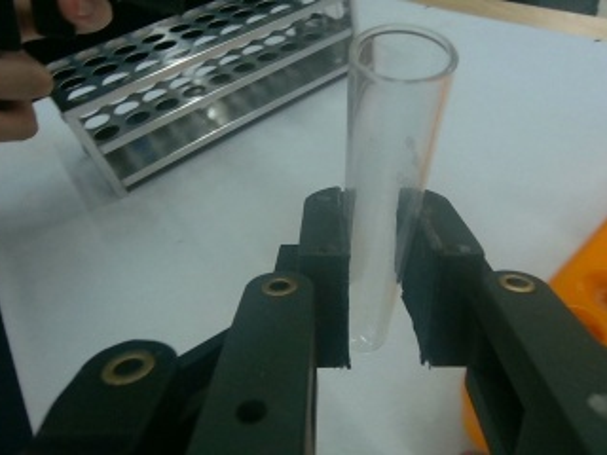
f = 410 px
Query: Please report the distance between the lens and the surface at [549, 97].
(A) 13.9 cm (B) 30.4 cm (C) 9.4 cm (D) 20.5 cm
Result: (B)
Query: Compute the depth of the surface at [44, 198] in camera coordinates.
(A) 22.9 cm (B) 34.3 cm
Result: (B)
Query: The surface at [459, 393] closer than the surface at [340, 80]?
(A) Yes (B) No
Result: (A)
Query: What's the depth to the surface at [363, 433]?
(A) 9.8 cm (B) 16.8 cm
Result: (B)
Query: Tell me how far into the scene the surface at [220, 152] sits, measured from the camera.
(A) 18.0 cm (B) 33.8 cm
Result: (B)
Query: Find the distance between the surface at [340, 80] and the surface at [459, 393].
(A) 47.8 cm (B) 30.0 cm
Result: (B)
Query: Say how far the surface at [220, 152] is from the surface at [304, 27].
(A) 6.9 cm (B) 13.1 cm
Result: (B)
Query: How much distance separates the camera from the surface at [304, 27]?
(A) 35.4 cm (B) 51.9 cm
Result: (A)
